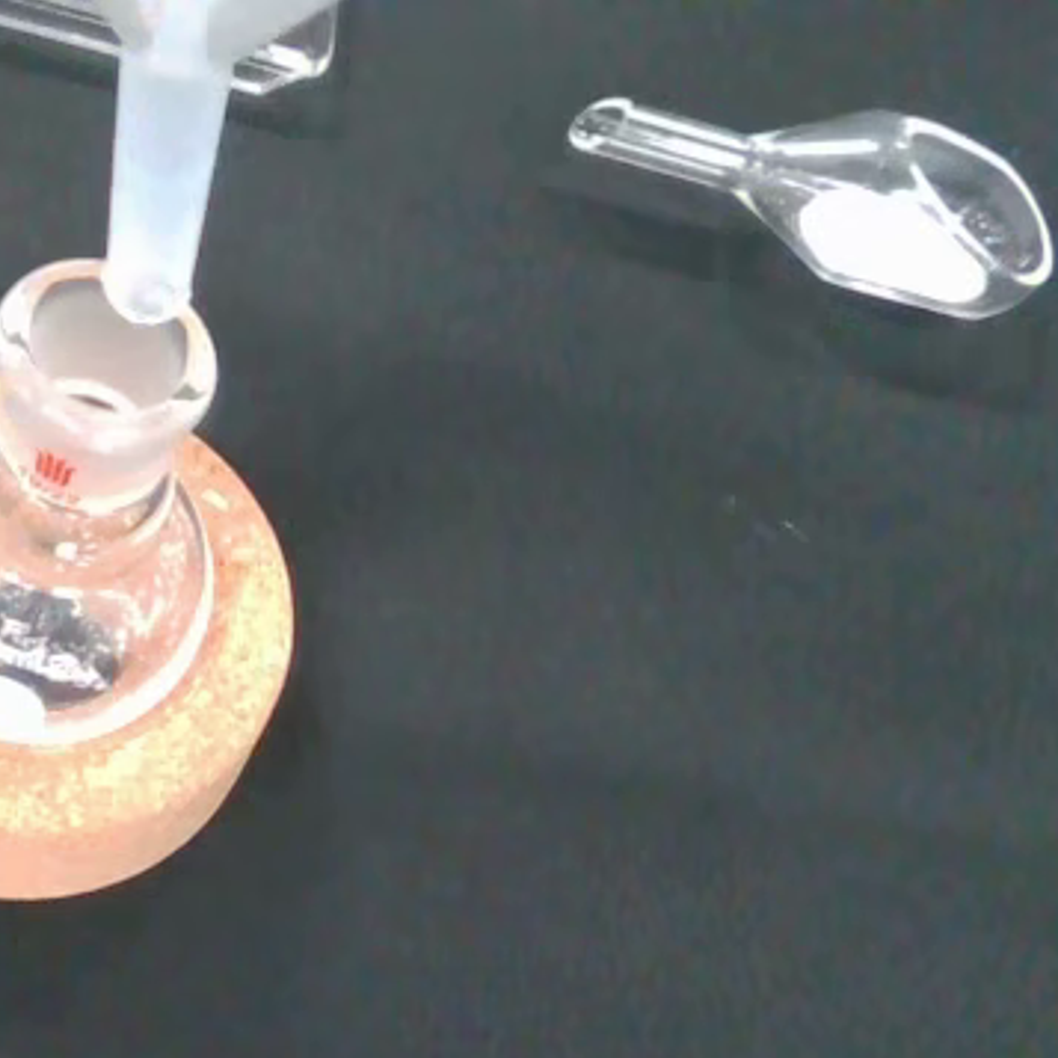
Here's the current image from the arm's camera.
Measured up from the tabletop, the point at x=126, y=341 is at 0.090 m.
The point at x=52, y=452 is 0.079 m above the tabletop.
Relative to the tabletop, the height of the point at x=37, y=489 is 0.069 m.
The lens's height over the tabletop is 0.273 m.
